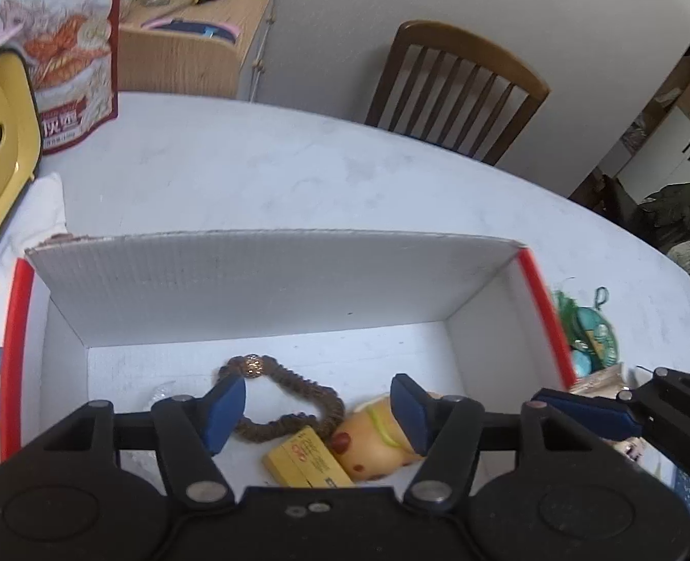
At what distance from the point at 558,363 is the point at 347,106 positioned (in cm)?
102.6

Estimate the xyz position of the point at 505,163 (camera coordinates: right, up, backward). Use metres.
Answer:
(0.570, 0.415, -1.220)

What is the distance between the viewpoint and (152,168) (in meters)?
0.300

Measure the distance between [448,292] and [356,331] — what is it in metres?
0.071

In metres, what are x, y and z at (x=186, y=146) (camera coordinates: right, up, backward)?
(-0.148, 0.128, -0.325)

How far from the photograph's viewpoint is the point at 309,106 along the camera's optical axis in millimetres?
1036

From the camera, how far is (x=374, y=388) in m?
0.254

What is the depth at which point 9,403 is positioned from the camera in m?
0.093

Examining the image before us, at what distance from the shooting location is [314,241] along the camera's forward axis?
6.93 inches

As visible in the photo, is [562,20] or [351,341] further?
[562,20]

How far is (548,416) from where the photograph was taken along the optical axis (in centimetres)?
8.5

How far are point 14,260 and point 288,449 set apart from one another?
0.249 metres

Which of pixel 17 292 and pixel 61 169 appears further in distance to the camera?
pixel 61 169

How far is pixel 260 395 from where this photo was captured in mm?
227

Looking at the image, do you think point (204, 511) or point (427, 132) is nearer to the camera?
point (204, 511)

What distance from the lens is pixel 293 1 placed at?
755 millimetres

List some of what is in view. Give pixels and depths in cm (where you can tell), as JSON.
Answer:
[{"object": "bead bracelet", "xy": [288, 400]}, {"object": "box", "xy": [272, 282], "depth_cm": 19.5}]

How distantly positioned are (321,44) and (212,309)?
92.3 centimetres
